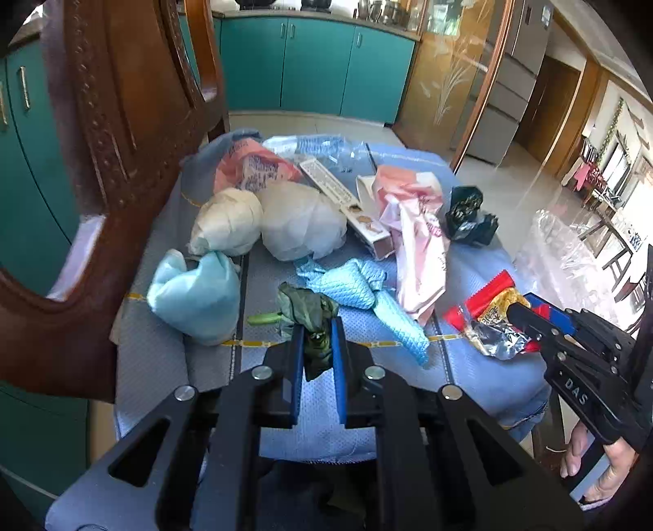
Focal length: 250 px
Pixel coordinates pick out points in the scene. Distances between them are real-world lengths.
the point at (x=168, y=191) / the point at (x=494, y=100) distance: 84 inches.
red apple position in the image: Can't see any red apple.
